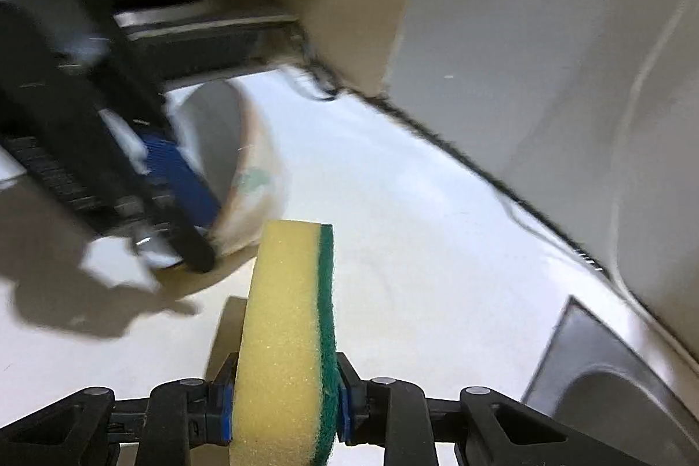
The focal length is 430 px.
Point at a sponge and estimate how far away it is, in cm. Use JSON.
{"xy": [284, 410], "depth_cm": 10.9}
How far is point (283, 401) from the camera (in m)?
0.11
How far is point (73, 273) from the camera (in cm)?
24.6
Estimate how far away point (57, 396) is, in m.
0.19
